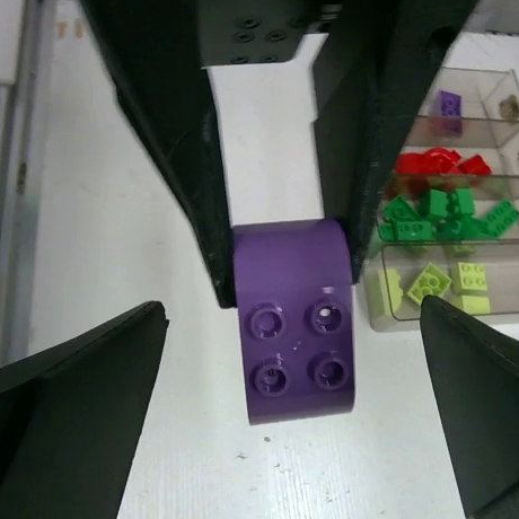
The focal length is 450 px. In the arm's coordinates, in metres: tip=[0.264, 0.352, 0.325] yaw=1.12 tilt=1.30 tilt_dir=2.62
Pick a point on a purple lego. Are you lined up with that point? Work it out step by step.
Purple lego: at (291, 265)
Going straight down, the gripper lands at: (292, 309)
Gap right in the picture ≈ -0.007 m
Gap up in the picture ≈ 0.002 m
Picture right, in the arm's axes = (cos(yaw), sin(yaw)) = (cos(1.12), sin(1.12)) = (0.436, 0.900)
Picture up, in the arm's axes = (-sin(yaw), cos(yaw)) = (-0.900, 0.436)
Move = gap right × picture right + gap up × picture up = -0.007 × (0.436, 0.900) + 0.002 × (-0.900, 0.436) = (-0.005, -0.005) m
New position = tip + move = (0.264, 0.352) + (-0.005, -0.005) = (0.259, 0.347) m
Distance to move = √((-0.005)² + (-0.005)²) = 0.007 m
Lined up (within 0.02 m)? 0.007 < 0.02, so yes
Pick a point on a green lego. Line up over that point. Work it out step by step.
Green lego: at (469, 275)
Going straight down, the gripper lands at: (292, 309)
Gap right in the picture ≈ 0.258 m
Gap up in the picture ≈ 0.130 m
Picture right, in the arm's axes = (cos(yaw), sin(yaw)) = (cos(1.12), sin(1.12)) = (0.436, 0.900)
Picture up, in the arm's axes = (-sin(yaw), cos(yaw)) = (-0.900, 0.436)
Move = gap right × picture right + gap up × picture up = 0.258 × (0.436, 0.900) + 0.130 × (-0.900, 0.436) = (-0.005, 0.289) m
New position = tip + move = (0.264, 0.352) + (-0.005, 0.289) = (0.259, 0.641) m
Distance to move = √((-0.005)² + 0.289²) = 0.289 m
Lined up to begin with (within 0.02 m)? 0.289 ≥ 0.02, so no
